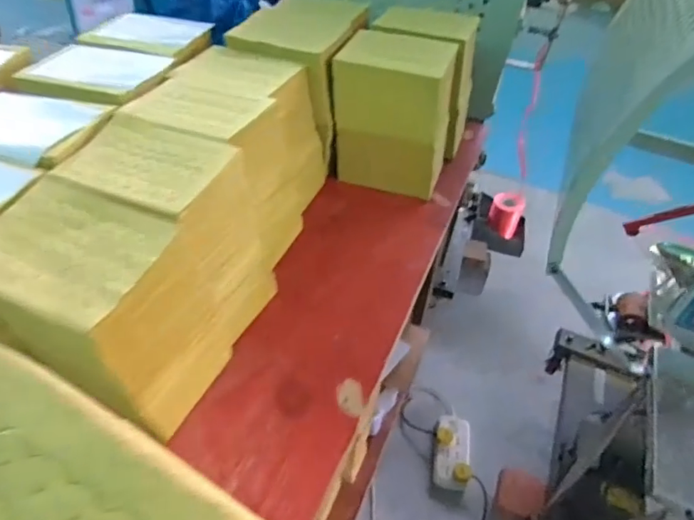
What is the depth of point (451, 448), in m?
1.375
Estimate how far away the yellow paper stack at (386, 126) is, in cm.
77.1
